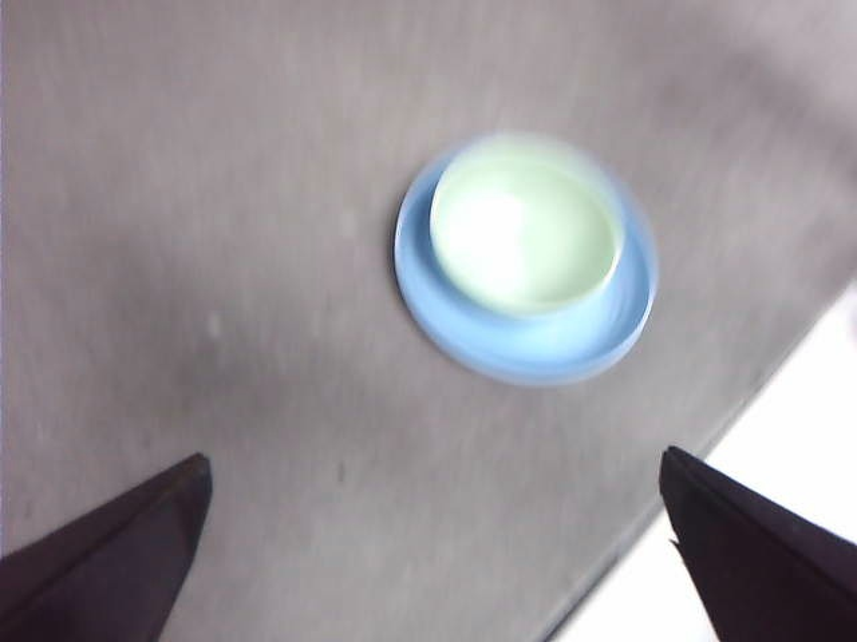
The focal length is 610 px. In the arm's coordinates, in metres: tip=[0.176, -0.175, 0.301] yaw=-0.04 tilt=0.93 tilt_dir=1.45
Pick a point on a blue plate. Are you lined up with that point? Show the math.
Blue plate: at (564, 347)
Where the gripper would land, going straight down: (387, 628)
Gap right in the image ≈ 0.126 m
Gap up in the image ≈ 0.192 m
Image right, in the arm's axes = (cos(yaw), sin(yaw)) = (cos(-0.04), sin(-0.04)) = (0.999, -0.040)
Image up, in the arm's axes = (-sin(yaw), cos(yaw)) = (0.040, 0.999)
Move = gap right * image right + gap up * image up = 0.126 * (0.999, -0.040) + 0.192 * (0.040, 0.999) = (0.134, 0.187) m
Goal = tip + move = (0.176, -0.175) + (0.134, 0.187) = (0.310, 0.012) m
Distance to move = sqrt(0.134^2 + 0.187^2) = 0.230 m
Lined up (within 0.02 m)? 0.230 >= 0.02, so no
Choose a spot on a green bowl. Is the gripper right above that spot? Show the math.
Green bowl: at (528, 234)
Where the gripper would land, going straight down: (387, 628)
Gap right in the image ≈ 0.104 m
Gap up in the image ≈ 0.295 m
Image right, in the arm's axes = (cos(yaw), sin(yaw)) = (cos(-0.04), sin(-0.04)) = (0.999, -0.040)
Image up, in the arm's axes = (-sin(yaw), cos(yaw)) = (0.040, 0.999)
Move = gap right * image right + gap up * image up = 0.104 * (0.999, -0.040) + 0.295 * (0.040, 0.999) = (0.116, 0.291) m
Goal = tip + move = (0.176, -0.175) + (0.116, 0.291) = (0.292, 0.116) m
Distance to move = sqrt(0.116^2 + 0.291^2) = 0.313 m
Lined up (within 0.02 m)? 0.313 >= 0.02, so no
